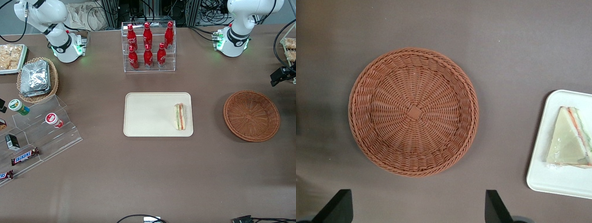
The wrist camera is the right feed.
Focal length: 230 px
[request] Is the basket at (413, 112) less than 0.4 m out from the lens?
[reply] no
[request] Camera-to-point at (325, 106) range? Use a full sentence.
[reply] Along the camera's viewing axis, the point at (325, 106) is 0.558 m out.
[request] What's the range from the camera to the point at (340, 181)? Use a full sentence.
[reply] Looking through the camera, the point at (340, 181) is about 0.591 m away.
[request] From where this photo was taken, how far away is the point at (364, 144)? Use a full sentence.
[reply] Looking through the camera, the point at (364, 144) is about 0.529 m away.
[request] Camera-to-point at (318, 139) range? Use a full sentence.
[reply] From where the picture was taken, the point at (318, 139) is about 0.572 m away.
